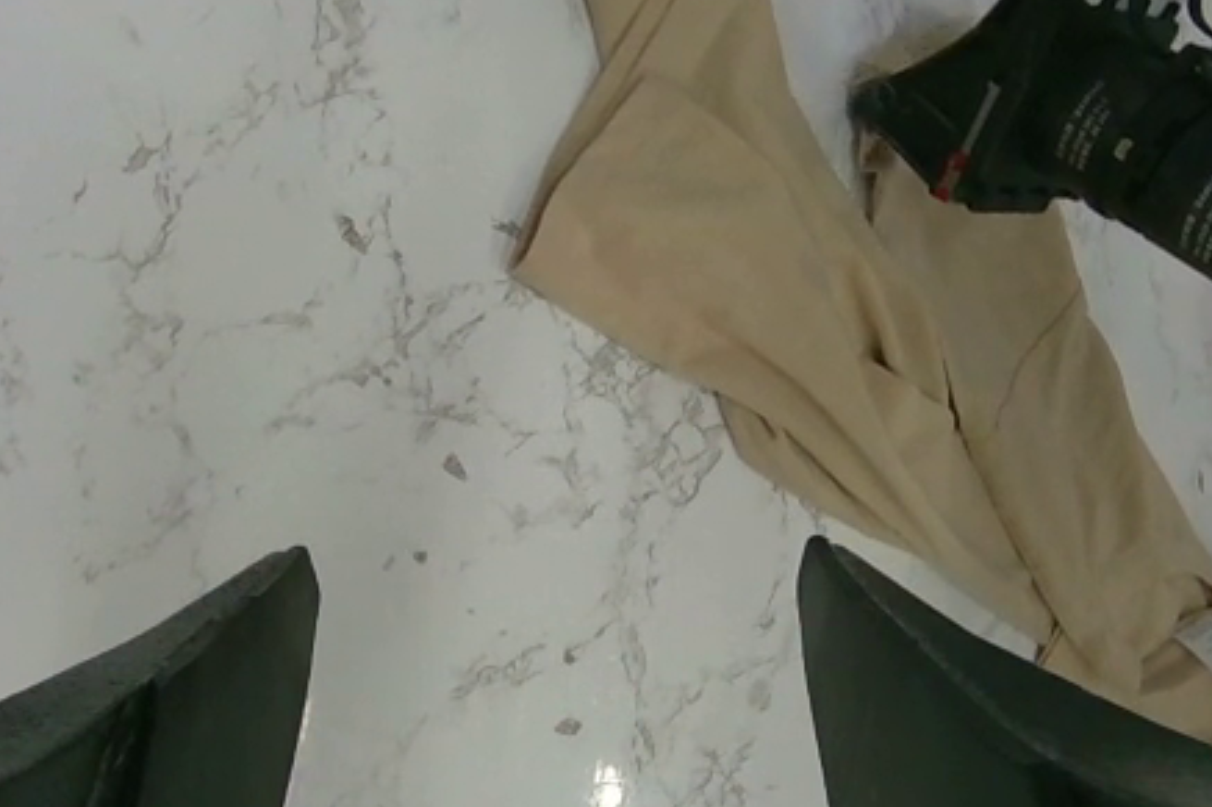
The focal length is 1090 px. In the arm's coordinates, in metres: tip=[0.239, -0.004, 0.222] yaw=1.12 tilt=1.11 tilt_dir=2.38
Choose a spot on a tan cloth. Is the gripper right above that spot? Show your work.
Tan cloth: at (902, 356)
Going straight down, the gripper lands at: (196, 582)
Gap right in the image ≈ 0.296 m
Gap up in the image ≈ 0.099 m
Image right, in the arm's axes = (cos(yaw), sin(yaw)) = (cos(1.12), sin(1.12)) = (0.436, 0.900)
Image up, in the arm's axes = (-sin(yaw), cos(yaw)) = (-0.900, 0.436)
Move = gap right × image right + gap up × image up = 0.296 × (0.436, 0.900) + 0.099 × (-0.900, 0.436) = (0.040, 0.310) m
New position = tip + move = (0.239, -0.004) + (0.040, 0.310) = (0.279, 0.306) m
Distance to move = √(0.040² + 0.310²) = 0.313 m
Lined up (within 0.02 m)? 0.313 ≥ 0.02, so no
